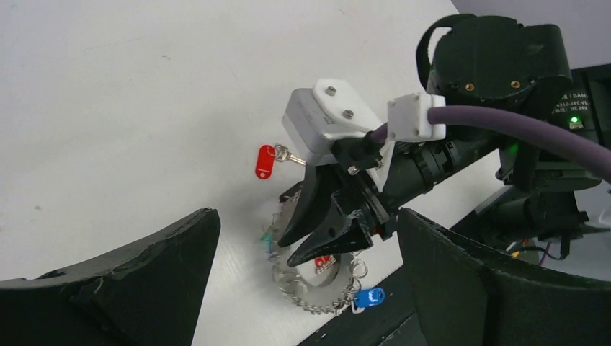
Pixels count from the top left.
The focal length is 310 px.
In a mirrored copy of the camera image, which side of the blue tag at (369, 297) would the red tag at (266, 158) appear on: left or right?
Answer:
right
Which side of the blue tag at (369, 297) would I tap, left or right as seen in the image, to move it farther from the red tag at (266, 158)?
Answer:
left
